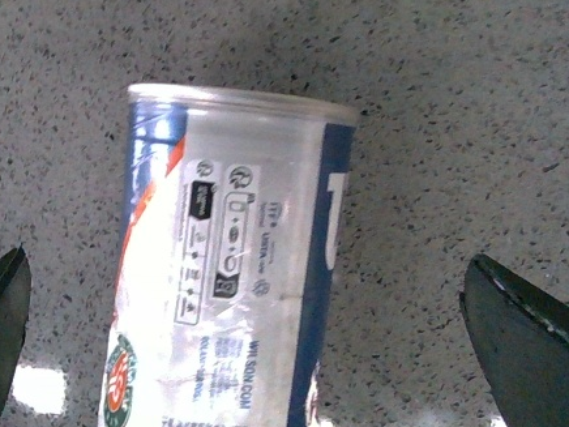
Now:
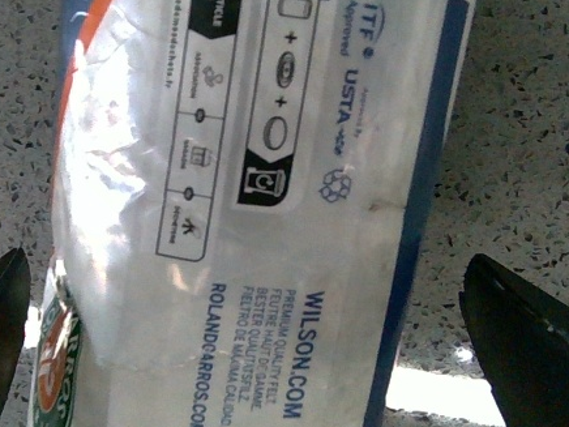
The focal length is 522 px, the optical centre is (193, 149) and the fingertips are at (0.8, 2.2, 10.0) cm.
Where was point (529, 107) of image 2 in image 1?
[417, 222]
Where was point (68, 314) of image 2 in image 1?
[127, 354]
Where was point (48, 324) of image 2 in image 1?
[113, 362]
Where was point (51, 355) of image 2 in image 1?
[116, 379]
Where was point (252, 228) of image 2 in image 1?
[220, 309]
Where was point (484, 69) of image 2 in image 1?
[386, 198]
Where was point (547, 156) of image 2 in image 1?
[431, 254]
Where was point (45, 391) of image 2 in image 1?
[112, 400]
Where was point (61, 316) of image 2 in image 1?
[122, 356]
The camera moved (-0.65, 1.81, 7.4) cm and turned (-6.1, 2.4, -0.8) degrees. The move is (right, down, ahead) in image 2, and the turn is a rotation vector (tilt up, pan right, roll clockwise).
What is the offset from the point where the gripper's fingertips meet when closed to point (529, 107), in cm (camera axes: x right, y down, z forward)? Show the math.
Same point in image 1: (417, 222)
Lens distortion: small
Corrected for the turn = (417, 222) rotated by (6.1, -2.4, 0.8) degrees = (389, 168)
Disparity in x = 389 - 529 = -140 px
Pixels from centre = 389 - 193 = 196 px
Depth = (focal length · move right - pixels from centre · move ahead) / disparity = (522 · (-0.65) - 196 · 7.4) / (-140) = (-339.3 - 1450.4) / (-140) = -1789.7 / (-140) = 12.8 cm
Right of the camera = (x - centre x) · depth / focal length = (529 - 193) · 12.8 / 522 = 8.2 cm
Down from the camera = (y - centre y) · depth / focal length = (107 - 149) · 12.8 / 522 = -1.0 cm
From the fingertips = (right, down, depth) - fingertips = (8.2, -1.0, 12.8) - (0.8, 2.2, 10.0) = (7.4, -3.2, 2.8) cm
Would closing now pinch that exact spot? no
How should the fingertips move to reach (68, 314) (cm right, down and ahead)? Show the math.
Same point in image 1: (127, 354)
Lens distortion: small
Corrected for the turn = (127, 354) rotated by (6.1, -2.4, 0.8) degrees = (105, 292)
Disparity in x = 105 - 68 = 37 px
Pixels from centre = 105 - 193 = -88 px
Depth = (focal length · move right - pixels from centre · move ahead) / disparity = (522 · (-0.65) - (-88) · 7.4) / 37 = (-339.3 - (-651.2)) / 37 = 311.9 / 37 = 8.4 cm
Right of the camera = (x - centre x) · depth / focal length = (68 - 193) · 8.4 / 522 = -2.0 cm
Down from the camera = (y - centre y) · depth / focal length = (314 - 149) · 8.4 / 522 = 2.7 cm
From the fingertips = (right, down, depth) - fingertips = (-2.0, 2.7, 8.4) - (0.8, 2.2, 10.0) = (-2.8, 0.5, -1.6) cm
Would closing now pinch that exact spot? maybe
